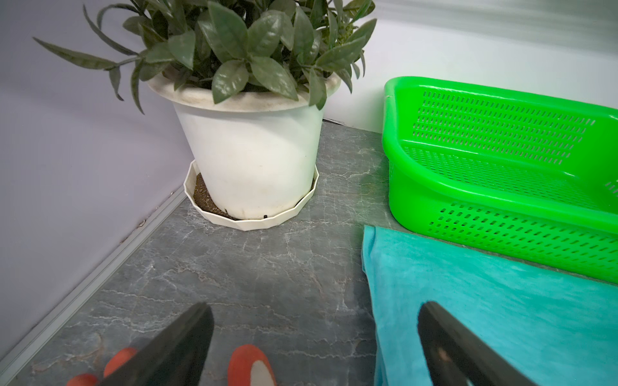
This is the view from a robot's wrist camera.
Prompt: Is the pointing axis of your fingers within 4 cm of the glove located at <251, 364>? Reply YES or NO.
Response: NO

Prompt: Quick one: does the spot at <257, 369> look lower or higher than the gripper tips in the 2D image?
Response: lower

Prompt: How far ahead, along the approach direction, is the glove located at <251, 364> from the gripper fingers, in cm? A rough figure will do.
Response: 2 cm

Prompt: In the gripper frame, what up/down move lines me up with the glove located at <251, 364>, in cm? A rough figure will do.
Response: down: 8 cm

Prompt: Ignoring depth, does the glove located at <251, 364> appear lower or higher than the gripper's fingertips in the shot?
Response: lower

